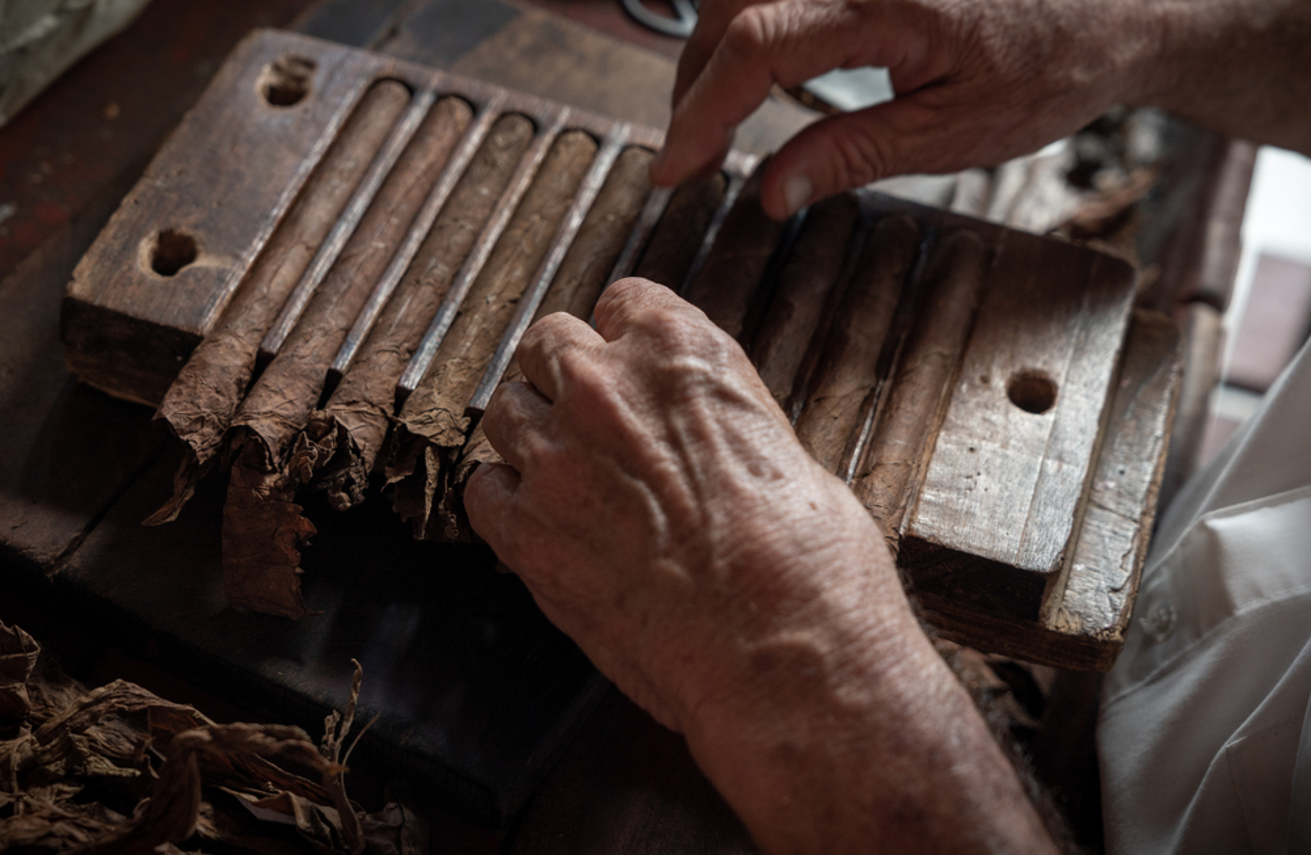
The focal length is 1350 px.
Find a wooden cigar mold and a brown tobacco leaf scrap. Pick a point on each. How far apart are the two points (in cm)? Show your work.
Wooden cigar mold: at (557, 205), depth ≈ 38.4 cm
Brown tobacco leaf scrap: at (262, 536), depth ≈ 32.4 cm
Gap in the image plane ≈ 11.2 cm
Depth gap = 38.4 − 32.4 = 6.0 cm
Straight-line distance = √(gap in the image plane² + depth gap²) = √(11.2² + 6.0²) = 12.7 cm
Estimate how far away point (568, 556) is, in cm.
29.7
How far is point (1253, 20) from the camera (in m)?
0.414
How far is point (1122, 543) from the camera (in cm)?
34.5
